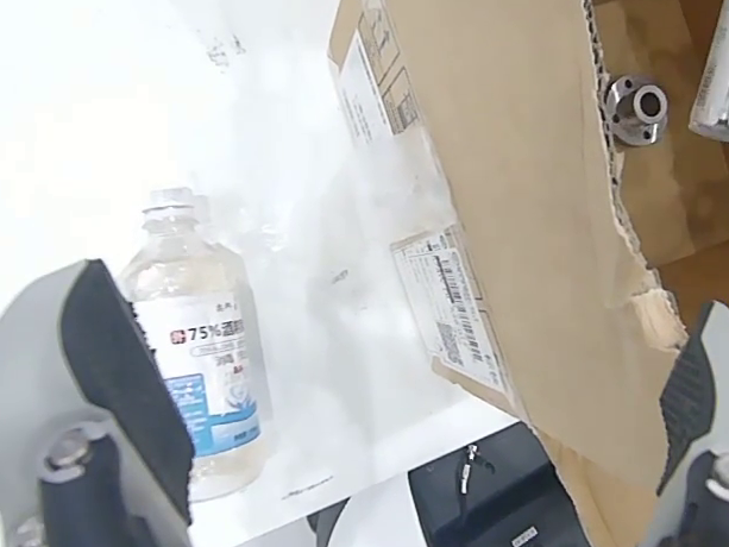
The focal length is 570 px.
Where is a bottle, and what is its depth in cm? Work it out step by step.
Position in the image: (182, 285)
Edges: (155, 191), (249, 482)
Apparent span = √((249 − 155)² + (482 − 191)²) = 306 px
Actual span ≈ 18.0 cm
Depth = focal length × actual span / apparent span = 570 × 18.0 / 306 = 33.5 cm
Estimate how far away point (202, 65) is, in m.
0.37
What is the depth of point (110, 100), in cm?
35.4
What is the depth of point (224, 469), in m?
0.32
